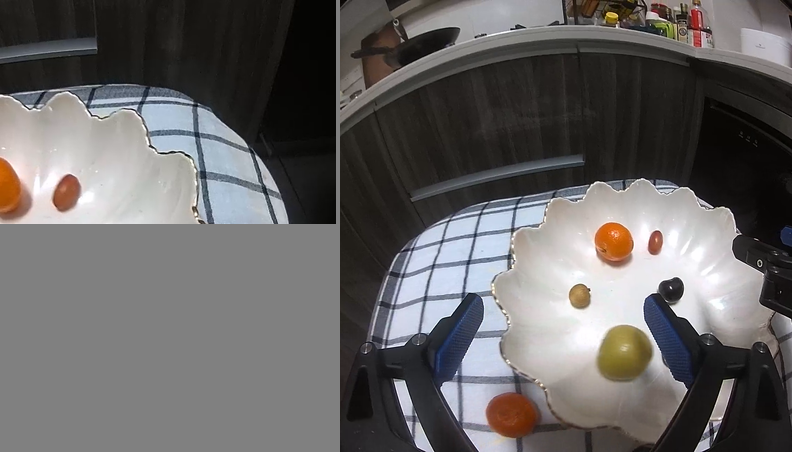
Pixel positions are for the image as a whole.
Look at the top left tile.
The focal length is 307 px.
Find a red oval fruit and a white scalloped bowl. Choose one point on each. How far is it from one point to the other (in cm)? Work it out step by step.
Red oval fruit: pixel (67, 192), depth ≈ 24.5 cm
White scalloped bowl: pixel (54, 106), depth ≈ 25.6 cm
Difference across the image ≈ 7.4 cm
Depth difference = 25.6 − 24.5 = 1.1 cm
Straight-line distance = √(difference across the image² + depth difference²) = √(7.4² + 1.1²) = 7.5 cm
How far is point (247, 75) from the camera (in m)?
0.69
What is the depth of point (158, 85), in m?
0.69
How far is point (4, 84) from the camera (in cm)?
63.9
